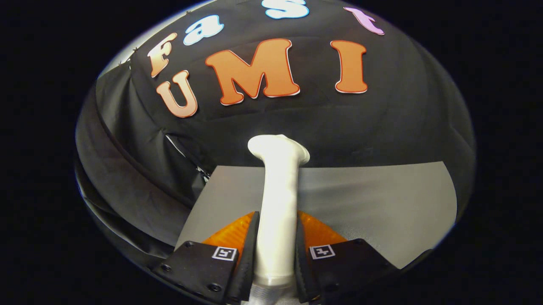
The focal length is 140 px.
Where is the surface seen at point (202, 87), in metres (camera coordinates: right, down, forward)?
(-0.369, -0.407, 0.541)

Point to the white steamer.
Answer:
(278, 203)

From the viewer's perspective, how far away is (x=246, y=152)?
887mm

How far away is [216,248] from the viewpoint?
0.209 feet

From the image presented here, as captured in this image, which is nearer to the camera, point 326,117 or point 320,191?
point 320,191

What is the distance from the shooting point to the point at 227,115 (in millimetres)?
675

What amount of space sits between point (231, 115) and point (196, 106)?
0.23 metres

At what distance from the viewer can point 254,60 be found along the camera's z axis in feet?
1.43

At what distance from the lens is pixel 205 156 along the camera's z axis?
105.4 centimetres

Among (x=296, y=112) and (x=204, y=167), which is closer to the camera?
(x=296, y=112)

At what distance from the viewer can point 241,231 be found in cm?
9.8

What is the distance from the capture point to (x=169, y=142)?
1.02m

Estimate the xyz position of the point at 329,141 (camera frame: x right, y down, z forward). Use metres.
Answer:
(0.299, -0.106, 0.726)

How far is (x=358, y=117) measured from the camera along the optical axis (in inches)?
23.19

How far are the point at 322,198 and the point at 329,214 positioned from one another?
0.03m

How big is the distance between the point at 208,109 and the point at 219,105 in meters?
0.08

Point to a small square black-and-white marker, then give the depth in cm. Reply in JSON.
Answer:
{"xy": [224, 253], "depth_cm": 5.9}

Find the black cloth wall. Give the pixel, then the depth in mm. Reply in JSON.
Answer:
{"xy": [382, 123], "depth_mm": 574}

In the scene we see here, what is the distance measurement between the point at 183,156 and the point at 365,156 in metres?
1.54

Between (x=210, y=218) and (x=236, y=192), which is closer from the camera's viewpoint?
(x=210, y=218)
